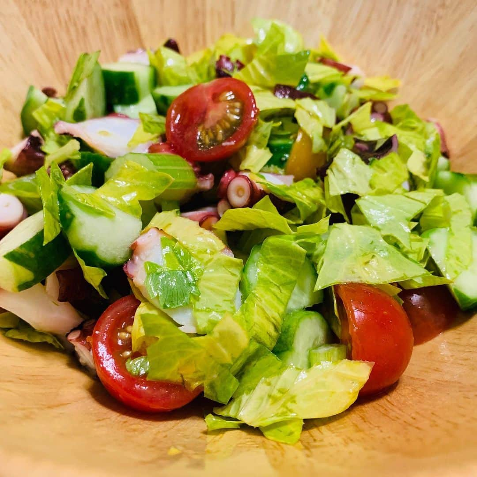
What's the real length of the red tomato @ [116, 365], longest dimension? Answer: Around 0.028 m.
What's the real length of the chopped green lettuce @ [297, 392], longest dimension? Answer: Around 0.038 m.
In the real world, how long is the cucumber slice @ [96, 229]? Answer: Around 0.023 m.
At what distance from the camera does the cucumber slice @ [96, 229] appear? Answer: Around 0.173 m.
